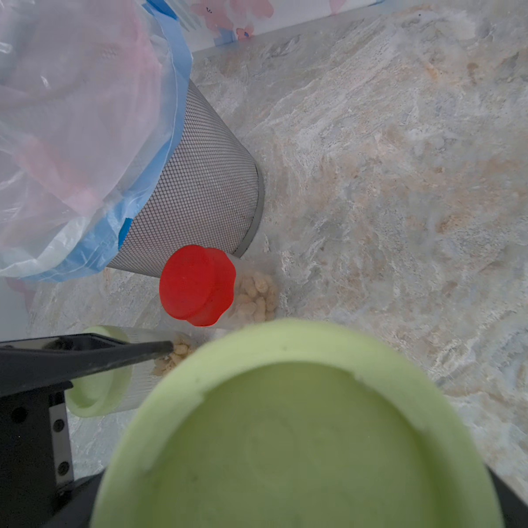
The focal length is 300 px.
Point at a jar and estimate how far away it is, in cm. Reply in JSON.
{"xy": [217, 292], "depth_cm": 26.3}
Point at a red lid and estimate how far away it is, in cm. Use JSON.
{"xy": [199, 272], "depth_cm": 26.6}
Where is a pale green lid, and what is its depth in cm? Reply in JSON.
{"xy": [217, 444], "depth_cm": 6.9}
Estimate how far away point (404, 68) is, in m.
0.38
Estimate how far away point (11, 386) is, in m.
0.11
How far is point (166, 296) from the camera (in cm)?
27.4
